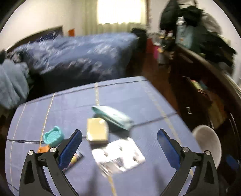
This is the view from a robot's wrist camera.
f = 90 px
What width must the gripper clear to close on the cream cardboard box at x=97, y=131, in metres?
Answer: 0.041 metres.
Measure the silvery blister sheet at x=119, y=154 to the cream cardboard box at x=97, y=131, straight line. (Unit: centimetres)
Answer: 6.0 centimetres.
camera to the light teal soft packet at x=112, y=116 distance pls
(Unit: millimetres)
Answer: 178 millimetres.
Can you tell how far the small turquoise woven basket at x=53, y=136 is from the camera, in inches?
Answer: 6.1 inches.
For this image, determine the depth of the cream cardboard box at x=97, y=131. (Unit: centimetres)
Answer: 16.3 centimetres.
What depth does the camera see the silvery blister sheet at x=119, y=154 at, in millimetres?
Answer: 150 millimetres.
